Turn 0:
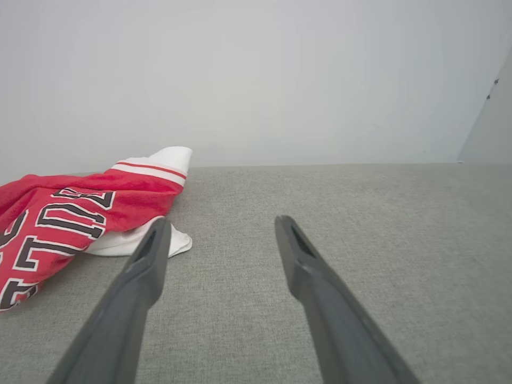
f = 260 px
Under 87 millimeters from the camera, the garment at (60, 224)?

nope

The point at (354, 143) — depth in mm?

643 millimeters

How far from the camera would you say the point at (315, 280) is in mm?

75 millimeters

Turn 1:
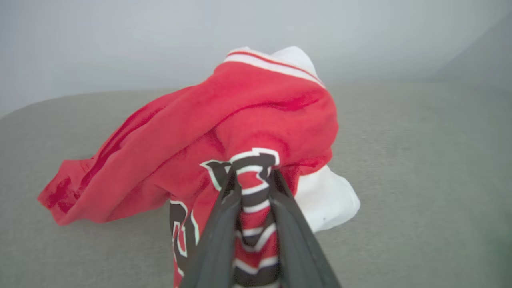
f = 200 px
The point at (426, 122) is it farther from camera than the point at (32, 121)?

yep

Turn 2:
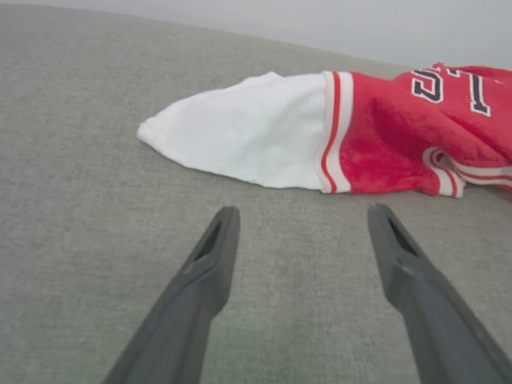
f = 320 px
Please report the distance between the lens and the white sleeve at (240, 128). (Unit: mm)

199 millimeters

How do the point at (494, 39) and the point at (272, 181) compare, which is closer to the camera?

the point at (272, 181)

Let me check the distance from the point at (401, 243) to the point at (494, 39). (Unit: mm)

602 millimeters

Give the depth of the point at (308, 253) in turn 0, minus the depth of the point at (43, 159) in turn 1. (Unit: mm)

-143 millimeters

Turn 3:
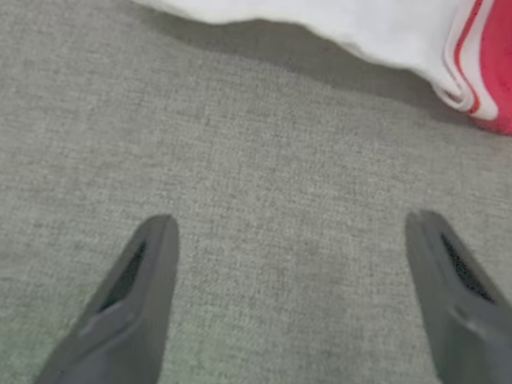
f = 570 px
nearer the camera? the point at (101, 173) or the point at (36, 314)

the point at (36, 314)

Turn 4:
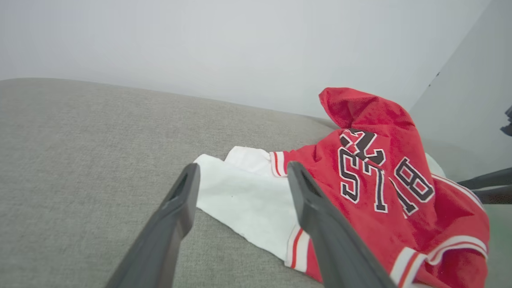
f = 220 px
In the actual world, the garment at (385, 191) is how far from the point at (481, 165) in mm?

416 millimeters

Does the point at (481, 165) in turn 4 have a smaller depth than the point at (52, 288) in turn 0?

nope

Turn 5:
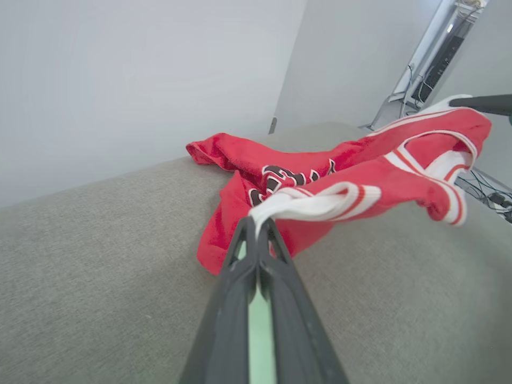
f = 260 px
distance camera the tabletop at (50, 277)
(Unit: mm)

239 millimeters

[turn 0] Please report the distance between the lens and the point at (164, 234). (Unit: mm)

94 millimeters

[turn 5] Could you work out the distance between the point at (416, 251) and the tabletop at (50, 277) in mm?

447 millimeters

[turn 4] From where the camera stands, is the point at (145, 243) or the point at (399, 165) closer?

the point at (145, 243)

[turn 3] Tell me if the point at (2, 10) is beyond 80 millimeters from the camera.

yep

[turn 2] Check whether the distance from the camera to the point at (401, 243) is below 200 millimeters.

yep

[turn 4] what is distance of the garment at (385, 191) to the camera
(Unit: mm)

274 millimeters

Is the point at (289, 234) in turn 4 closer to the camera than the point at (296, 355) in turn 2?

nope

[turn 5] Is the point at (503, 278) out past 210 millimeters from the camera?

yep

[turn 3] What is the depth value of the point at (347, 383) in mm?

143 millimeters

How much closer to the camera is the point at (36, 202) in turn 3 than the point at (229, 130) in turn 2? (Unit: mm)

44 millimeters

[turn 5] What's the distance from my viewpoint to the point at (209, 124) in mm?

547 millimeters

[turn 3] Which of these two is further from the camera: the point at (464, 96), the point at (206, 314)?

the point at (464, 96)

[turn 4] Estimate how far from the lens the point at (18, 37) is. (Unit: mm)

390 millimeters

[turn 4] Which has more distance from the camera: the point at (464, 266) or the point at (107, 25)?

the point at (107, 25)

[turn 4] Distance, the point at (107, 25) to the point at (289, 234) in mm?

507 millimeters

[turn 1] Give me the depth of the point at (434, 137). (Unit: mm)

349 millimeters

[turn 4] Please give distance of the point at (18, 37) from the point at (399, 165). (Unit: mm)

721 millimeters

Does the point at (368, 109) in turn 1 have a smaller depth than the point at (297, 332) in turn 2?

nope

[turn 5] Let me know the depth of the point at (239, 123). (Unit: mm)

609 millimeters

